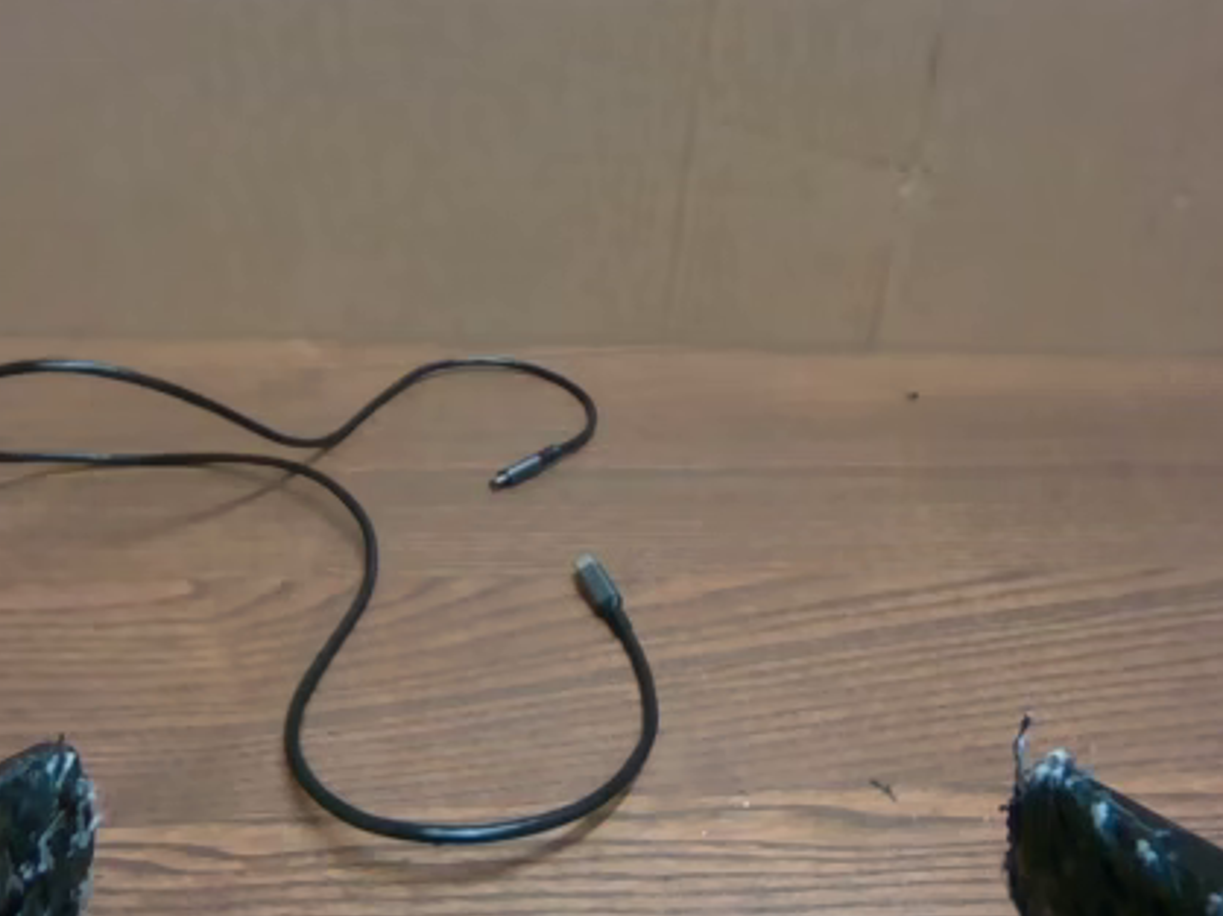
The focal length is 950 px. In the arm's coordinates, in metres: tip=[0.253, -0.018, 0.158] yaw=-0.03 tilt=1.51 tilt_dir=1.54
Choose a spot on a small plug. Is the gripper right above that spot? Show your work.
Small plug: at (598, 586)
Spot straight below the gripper: below the picture
Gap right in the picture ≈ 0.025 m
Gap up in the picture ≈ 0.252 m
Picture right, in the arm's axes = (cos(yaw), sin(yaw)) = (cos(-0.03), sin(-0.03)) = (1.000, -0.030)
Picture up, in the arm's axes = (-sin(yaw), cos(yaw)) = (0.030, 1.000)
Move = gap right * picture right + gap up * picture up = 0.025 * (1.000, -0.030) + 0.252 * (0.030, 1.000) = (0.033, 0.251) m
Target = tip + move = (0.253, -0.018) + (0.033, 0.251) = (0.286, 0.233) m
Length of the move = sqrt(0.033^2 + 0.251^2) = 0.253 m
Lined up (within 0.02 m)? 0.253 >= 0.02, so no
